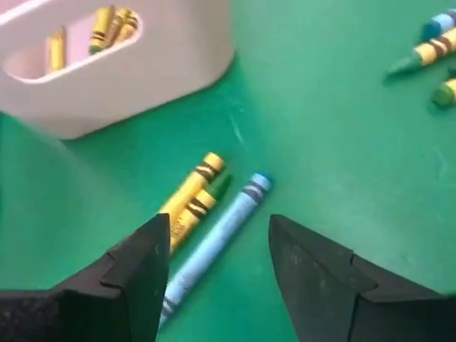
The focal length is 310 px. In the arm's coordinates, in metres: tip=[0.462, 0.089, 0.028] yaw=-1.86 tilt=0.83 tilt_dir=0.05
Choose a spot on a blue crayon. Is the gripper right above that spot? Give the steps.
Blue crayon: pixel (250, 196)
Spot straight below the gripper: (238, 242)
Offset right in the image: about 0.008 m
Offset up in the image: about 0.019 m
Image right, in the arm's axes = (cos(yaw), sin(yaw)) = (cos(-1.86), sin(-1.86)) = (-0.285, -0.958)
Image up, in the arm's axes = (-sin(yaw), cos(yaw)) = (0.958, -0.285)
Move = offset right * image right + offset up * image up = 0.008 * (-0.285, -0.958) + 0.019 * (0.958, -0.285) = (0.016, -0.013) m
Target = tip + move = (0.462, 0.089) + (0.016, -0.013) = (0.478, 0.076) m
Distance to move = sqrt(0.016^2 + (-0.013)^2) = 0.021 m
Lined up (within 0.02 m)? 0.021 >= 0.02, so no
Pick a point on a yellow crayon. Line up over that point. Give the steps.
Yellow crayon: pixel (100, 42)
Spot straight below the gripper: (238, 242)
Offset right in the image: about -0.074 m
Offset up in the image: about 0.125 m
Image right, in the arm's axes = (cos(yaw), sin(yaw)) = (cos(-1.86), sin(-1.86)) = (-0.285, -0.958)
Image up, in the arm's axes = (-sin(yaw), cos(yaw)) = (0.958, -0.285)
Move = offset right * image right + offset up * image up = -0.074 * (-0.285, -0.958) + 0.125 * (0.958, -0.285) = (0.141, 0.035) m
Target = tip + move = (0.462, 0.089) + (0.141, 0.035) = (0.603, 0.124) m
Distance to move = sqrt(0.141^2 + 0.035^2) = 0.145 m
Lined up already (within 0.02 m)? 0.145 >= 0.02, so no
